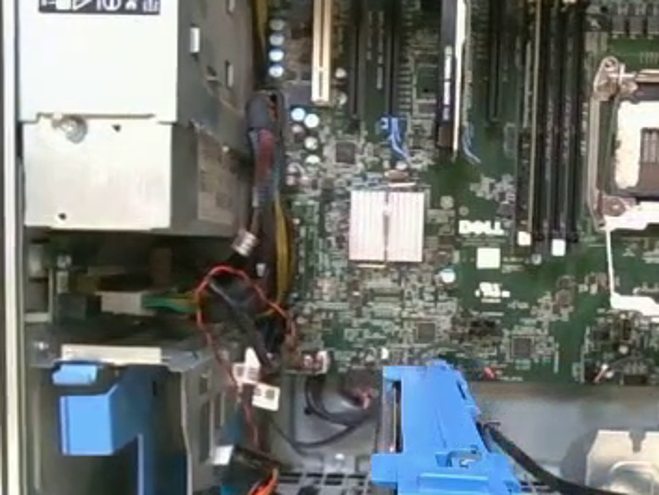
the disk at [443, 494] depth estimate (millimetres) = 107
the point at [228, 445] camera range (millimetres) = 382
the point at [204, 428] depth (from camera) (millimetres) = 351
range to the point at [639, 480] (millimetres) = 348
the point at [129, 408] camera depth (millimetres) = 340
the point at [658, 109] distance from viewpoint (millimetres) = 427
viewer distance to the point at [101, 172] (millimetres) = 311
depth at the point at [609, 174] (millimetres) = 429
